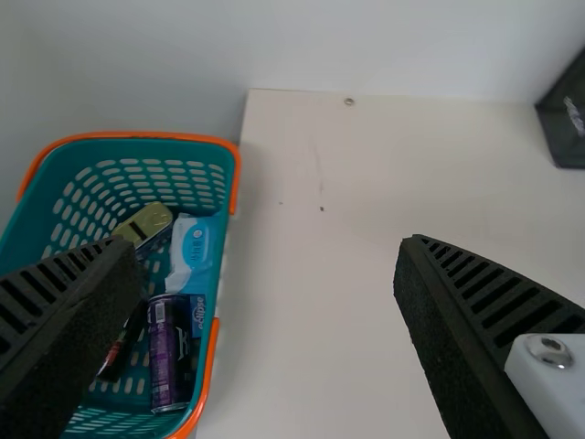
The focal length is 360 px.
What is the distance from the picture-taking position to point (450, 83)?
57.6 centimetres

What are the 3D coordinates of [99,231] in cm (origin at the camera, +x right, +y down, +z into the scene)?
(-30.8, 2.9, 56.5)

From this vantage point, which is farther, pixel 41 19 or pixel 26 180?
pixel 41 19

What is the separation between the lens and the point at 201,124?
687 mm

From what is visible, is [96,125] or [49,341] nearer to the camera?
[49,341]

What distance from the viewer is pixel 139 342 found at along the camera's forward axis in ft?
1.788

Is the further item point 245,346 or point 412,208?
point 412,208

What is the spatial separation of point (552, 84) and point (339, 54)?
34.8 cm

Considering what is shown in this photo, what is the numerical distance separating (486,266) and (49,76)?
27.84 inches

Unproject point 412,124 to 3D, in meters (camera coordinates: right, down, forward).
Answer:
(0.193, -0.142, 0.570)

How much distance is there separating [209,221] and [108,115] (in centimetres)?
30.4

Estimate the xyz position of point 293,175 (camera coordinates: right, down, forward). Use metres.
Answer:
(0.002, -0.057, 0.525)

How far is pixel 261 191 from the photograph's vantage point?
0.511 metres

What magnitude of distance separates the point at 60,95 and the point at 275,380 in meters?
0.588

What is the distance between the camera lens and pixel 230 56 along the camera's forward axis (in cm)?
55.1

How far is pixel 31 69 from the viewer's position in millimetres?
548

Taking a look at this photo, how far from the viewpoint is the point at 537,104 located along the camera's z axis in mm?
588

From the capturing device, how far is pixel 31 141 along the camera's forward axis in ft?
1.837

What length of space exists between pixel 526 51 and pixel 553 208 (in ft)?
0.764

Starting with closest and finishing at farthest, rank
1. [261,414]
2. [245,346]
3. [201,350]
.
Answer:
[201,350] → [261,414] → [245,346]

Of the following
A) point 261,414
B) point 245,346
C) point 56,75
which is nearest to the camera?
point 261,414

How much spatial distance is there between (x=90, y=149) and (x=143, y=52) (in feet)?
0.573

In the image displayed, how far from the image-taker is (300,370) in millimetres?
402
